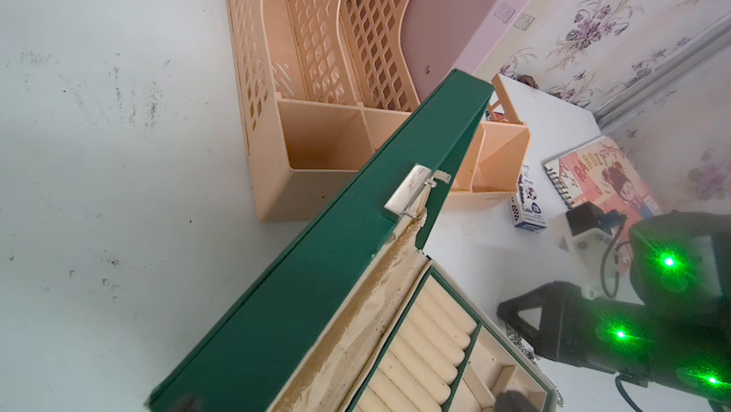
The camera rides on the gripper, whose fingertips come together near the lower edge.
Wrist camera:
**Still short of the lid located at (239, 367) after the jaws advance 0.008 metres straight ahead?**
Yes.

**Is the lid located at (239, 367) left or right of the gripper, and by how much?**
Left by 35 millimetres.

